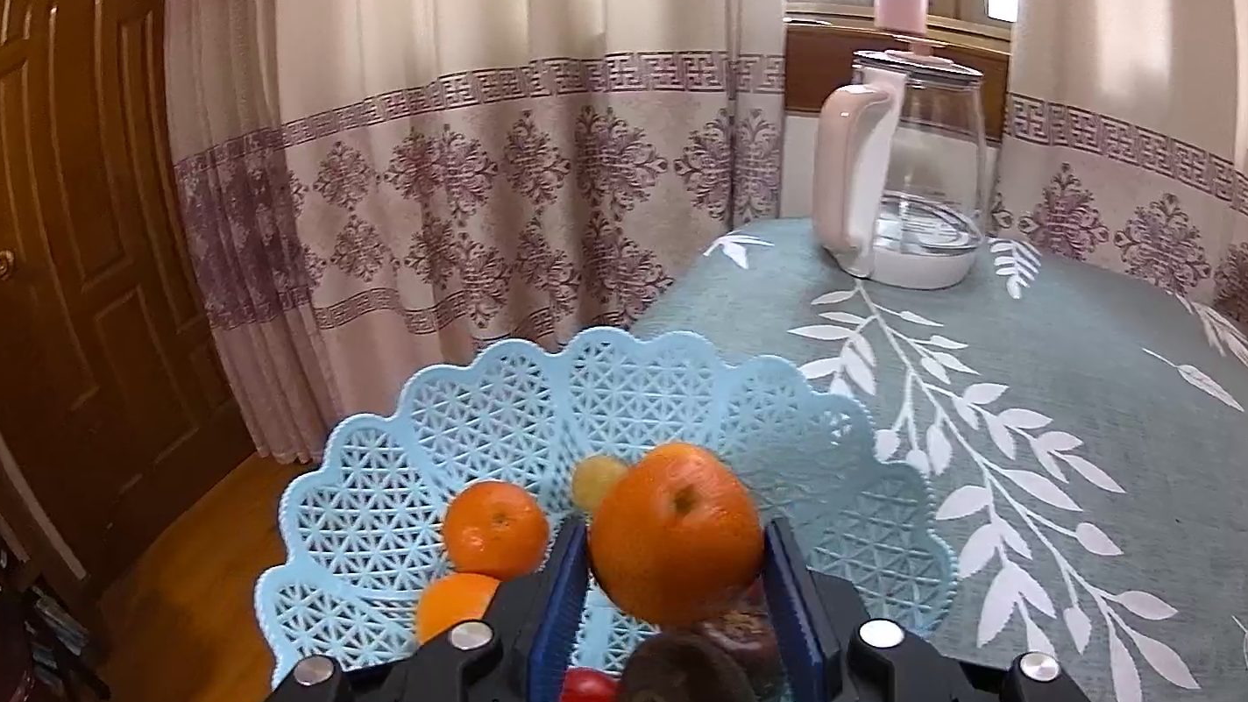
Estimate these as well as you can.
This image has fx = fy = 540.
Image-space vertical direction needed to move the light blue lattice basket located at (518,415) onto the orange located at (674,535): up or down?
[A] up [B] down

[B]

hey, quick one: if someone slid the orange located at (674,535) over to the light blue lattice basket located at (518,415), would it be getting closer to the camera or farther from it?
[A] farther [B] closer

[A]

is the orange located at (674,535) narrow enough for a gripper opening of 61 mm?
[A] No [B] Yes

[B]

